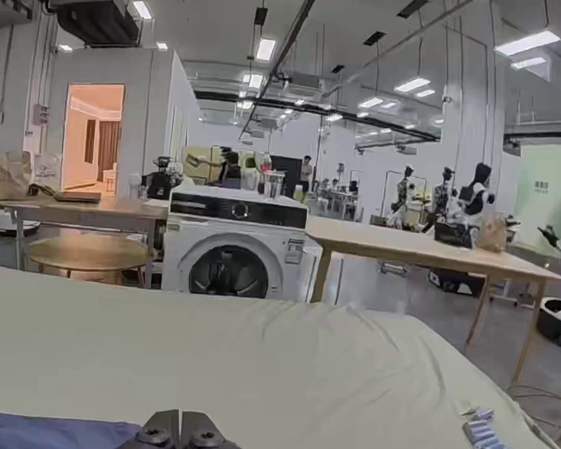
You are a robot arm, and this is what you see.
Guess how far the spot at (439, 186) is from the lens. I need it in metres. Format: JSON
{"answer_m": 5.24}
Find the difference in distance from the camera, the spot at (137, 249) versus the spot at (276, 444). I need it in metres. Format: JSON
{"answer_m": 1.46}
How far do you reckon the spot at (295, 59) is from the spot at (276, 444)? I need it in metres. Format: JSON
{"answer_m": 9.29}
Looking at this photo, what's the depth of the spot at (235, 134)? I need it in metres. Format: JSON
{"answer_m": 8.11}
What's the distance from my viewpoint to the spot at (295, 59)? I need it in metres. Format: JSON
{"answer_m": 8.56}
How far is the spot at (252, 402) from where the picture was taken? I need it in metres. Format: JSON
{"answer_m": 0.56}
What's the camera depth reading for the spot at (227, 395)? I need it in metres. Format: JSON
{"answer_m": 0.56}
